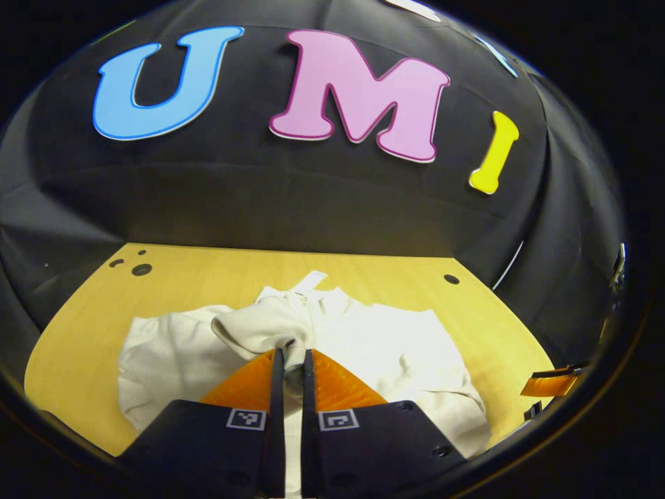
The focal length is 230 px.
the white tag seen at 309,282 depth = 48 cm
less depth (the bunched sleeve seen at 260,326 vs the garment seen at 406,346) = The bunched sleeve
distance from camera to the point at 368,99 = 33 cm
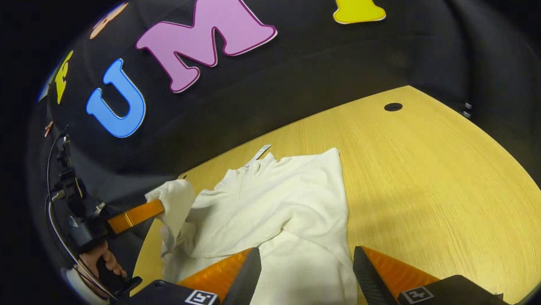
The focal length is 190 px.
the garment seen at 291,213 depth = 31 cm
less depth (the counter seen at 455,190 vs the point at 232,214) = The counter seen at 455,190
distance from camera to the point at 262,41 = 44 cm
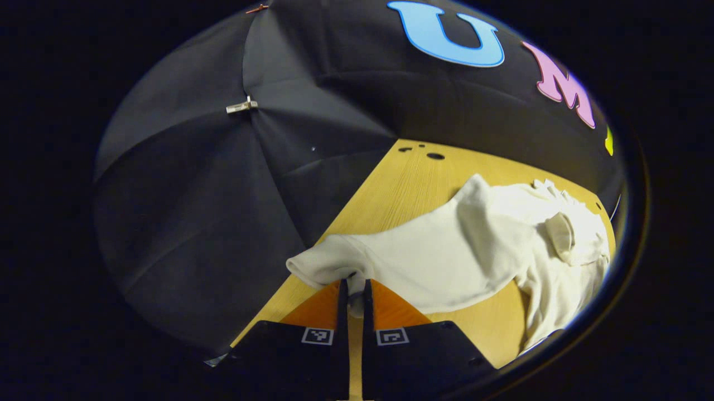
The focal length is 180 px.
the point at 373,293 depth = 11 cm
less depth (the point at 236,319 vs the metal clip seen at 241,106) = The metal clip seen at 241,106
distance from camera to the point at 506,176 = 38 cm
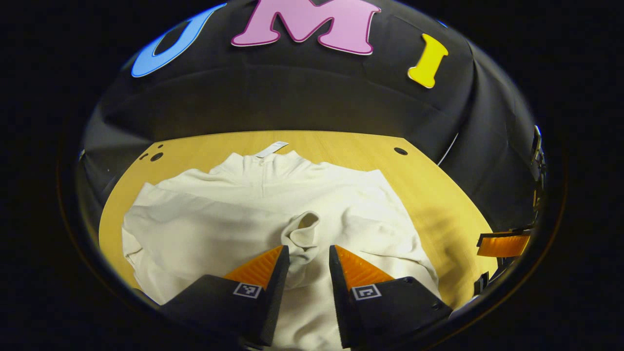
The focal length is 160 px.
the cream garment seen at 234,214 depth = 21 cm
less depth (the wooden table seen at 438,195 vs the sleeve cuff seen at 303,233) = The sleeve cuff
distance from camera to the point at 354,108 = 43 cm
